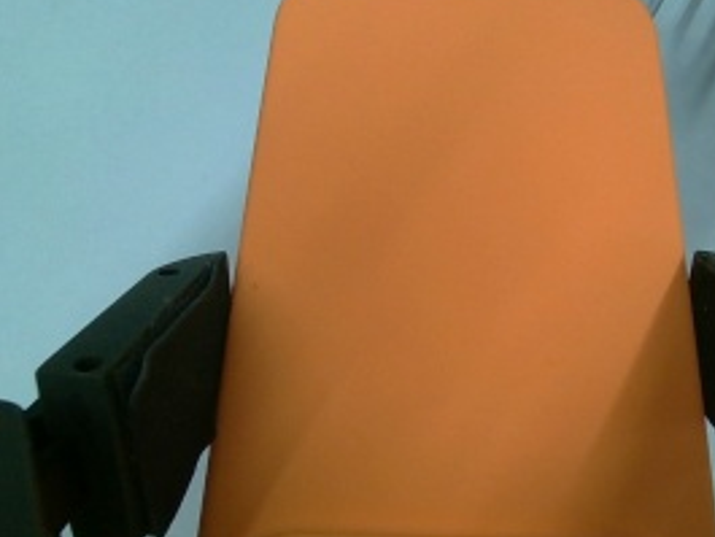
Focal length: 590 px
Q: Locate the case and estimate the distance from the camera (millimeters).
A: (457, 271), 87 millimetres
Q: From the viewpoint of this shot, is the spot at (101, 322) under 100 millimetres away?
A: yes
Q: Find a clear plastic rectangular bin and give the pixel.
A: I can't find the clear plastic rectangular bin in this picture.
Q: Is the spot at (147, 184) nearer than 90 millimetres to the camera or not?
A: no
